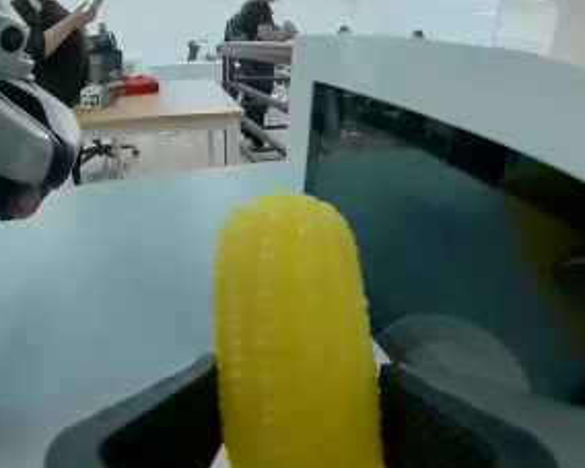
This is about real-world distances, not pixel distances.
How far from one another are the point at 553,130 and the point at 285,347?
11.5cm

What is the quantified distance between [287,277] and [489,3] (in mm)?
5565

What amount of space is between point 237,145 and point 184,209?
0.823 m

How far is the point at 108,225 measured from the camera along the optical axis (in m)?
0.441

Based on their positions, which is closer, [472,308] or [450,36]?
[472,308]

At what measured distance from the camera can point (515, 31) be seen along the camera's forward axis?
3.331 meters

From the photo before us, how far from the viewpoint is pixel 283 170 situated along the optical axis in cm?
64.4

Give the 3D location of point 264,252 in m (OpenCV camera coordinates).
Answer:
(-0.008, 0.005, 0.087)

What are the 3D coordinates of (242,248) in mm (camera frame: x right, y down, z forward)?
(-15, 4, 90)

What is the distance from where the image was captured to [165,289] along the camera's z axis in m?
0.345

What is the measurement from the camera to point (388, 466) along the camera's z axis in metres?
0.082

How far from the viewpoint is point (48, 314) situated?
0.296 m

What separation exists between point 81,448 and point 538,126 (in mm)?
156

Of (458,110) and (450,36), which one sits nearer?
(458,110)

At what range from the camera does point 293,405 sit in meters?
0.078

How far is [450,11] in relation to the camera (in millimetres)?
3762

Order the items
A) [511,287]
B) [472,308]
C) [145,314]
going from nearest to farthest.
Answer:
[511,287]
[472,308]
[145,314]
